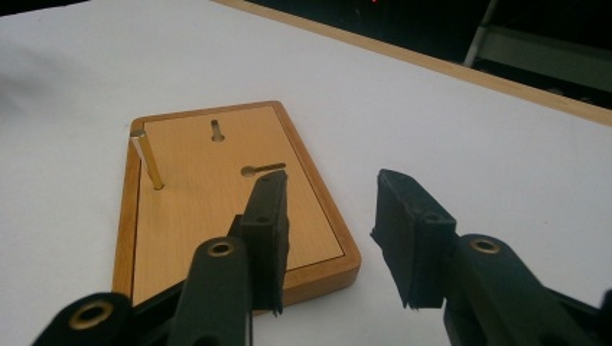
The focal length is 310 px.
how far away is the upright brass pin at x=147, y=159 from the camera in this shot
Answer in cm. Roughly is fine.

~18 cm.

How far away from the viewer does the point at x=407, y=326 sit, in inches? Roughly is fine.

~6 in.

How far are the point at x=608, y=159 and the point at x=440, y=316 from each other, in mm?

~241 mm.

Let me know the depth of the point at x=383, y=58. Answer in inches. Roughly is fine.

~16 in.

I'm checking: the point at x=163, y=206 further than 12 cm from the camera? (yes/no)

Yes.

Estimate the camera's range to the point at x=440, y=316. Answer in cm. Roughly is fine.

~17 cm.

